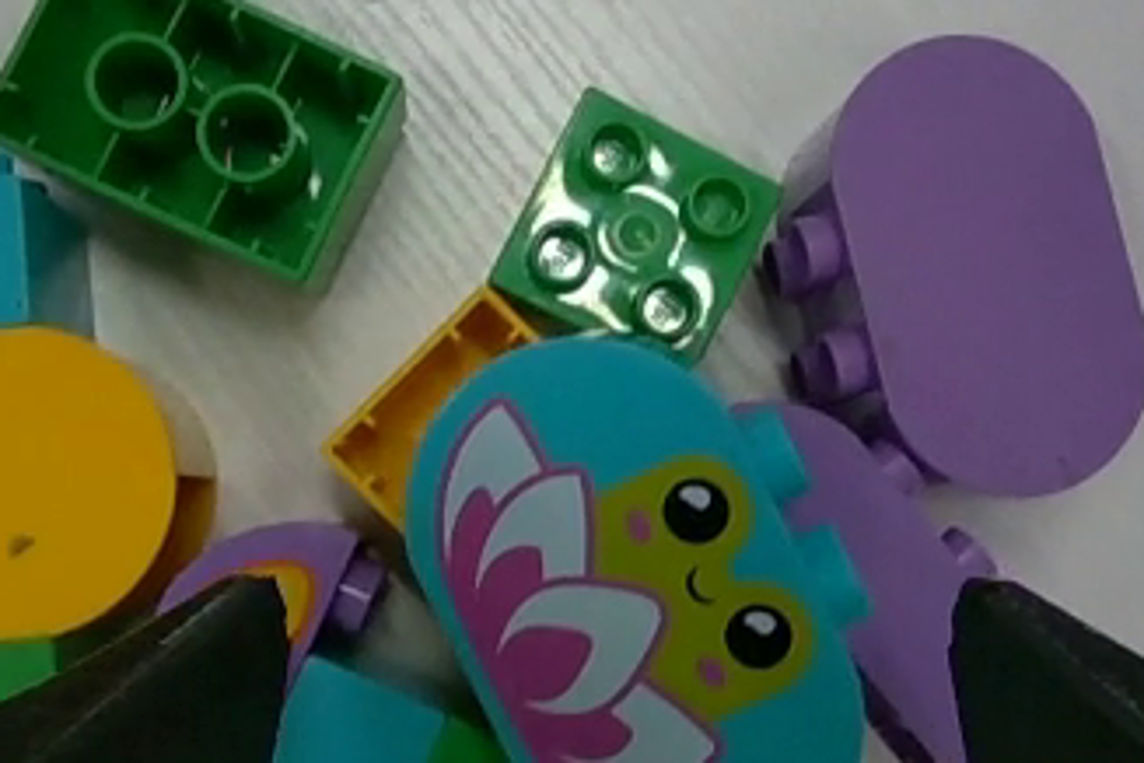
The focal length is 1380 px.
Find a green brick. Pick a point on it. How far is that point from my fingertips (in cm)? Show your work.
Where the fingertips would meet: at (611, 608), depth ~ 14.9 cm
Green brick: at (152, 89), depth ~ 19.0 cm
Forward = object depth - fingertip depth = 19.0 - 14.9 = 4.1 cm
Right of the fingertips ~ -6.3 cm
Down from the fingertips ~ -6.6 cm
Straight-line distance = sqrt(forward**2 + right**2 + down**2) = sqrt(4.1**2 + (-6.3)**2 + (-6.6)**2) = 10.0 cm
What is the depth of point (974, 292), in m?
0.185
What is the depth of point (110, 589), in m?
0.168
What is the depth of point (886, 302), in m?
0.183
